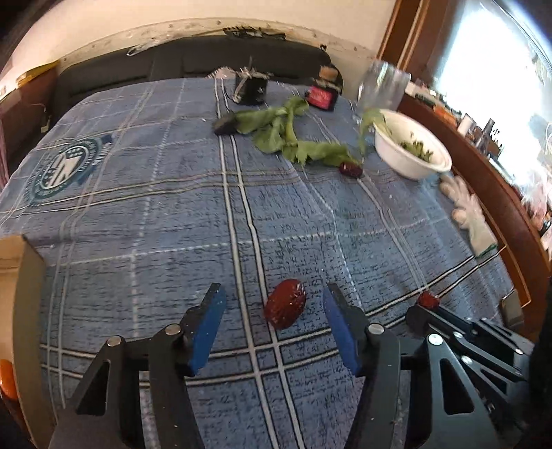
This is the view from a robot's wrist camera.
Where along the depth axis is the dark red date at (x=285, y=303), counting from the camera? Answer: ~0.117 m
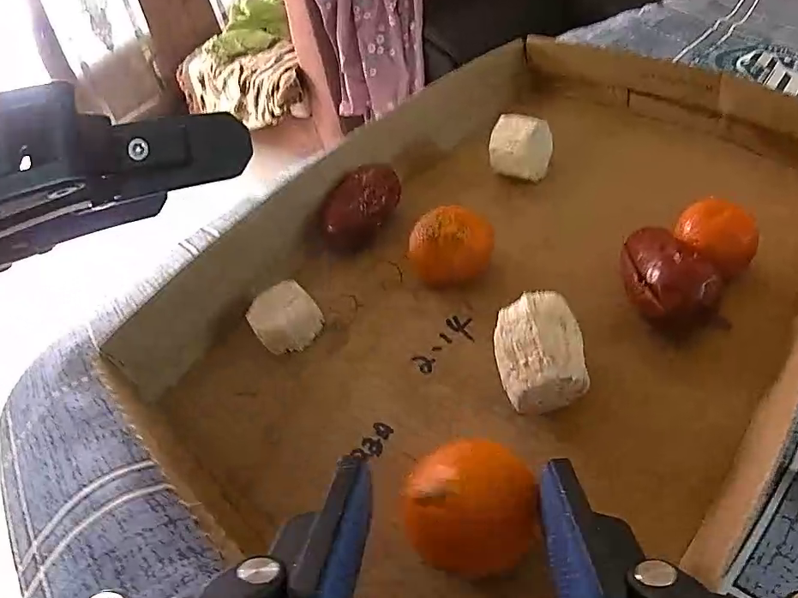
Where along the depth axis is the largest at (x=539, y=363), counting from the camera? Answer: ~0.145 m
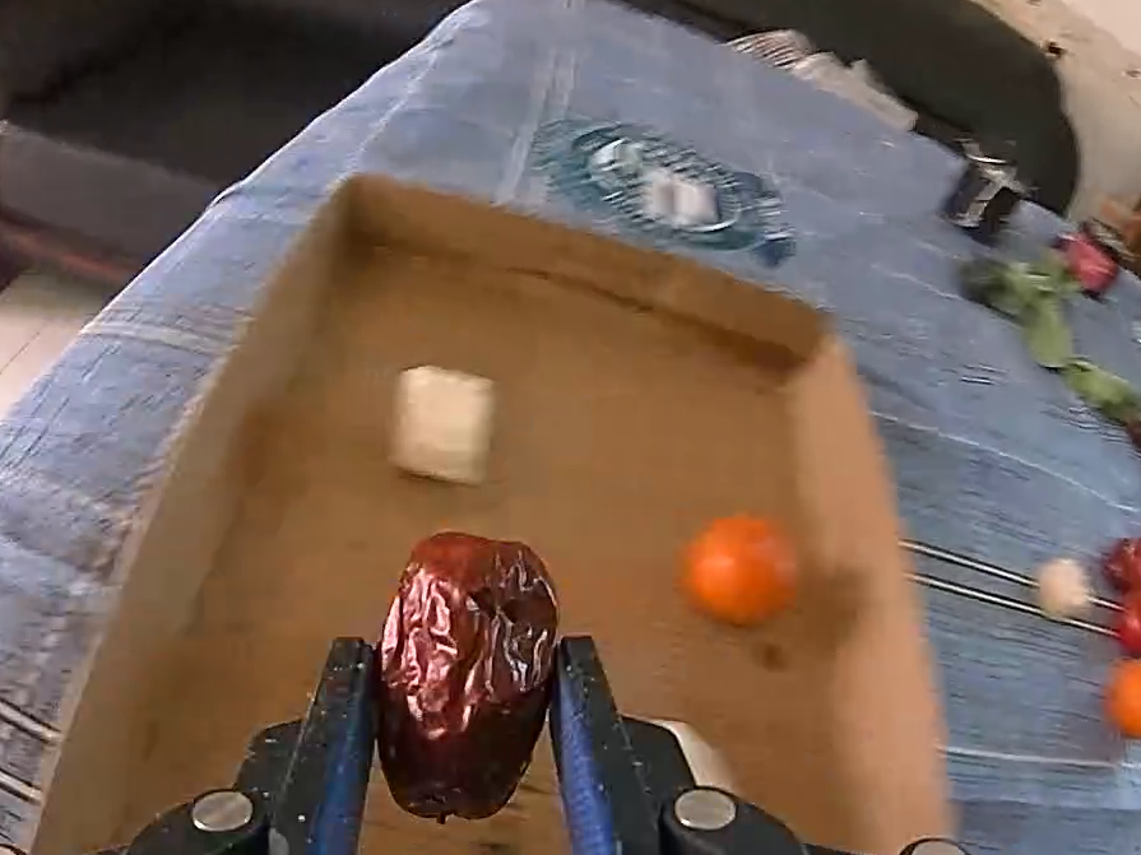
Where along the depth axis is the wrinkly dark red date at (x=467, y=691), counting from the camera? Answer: ~0.105 m
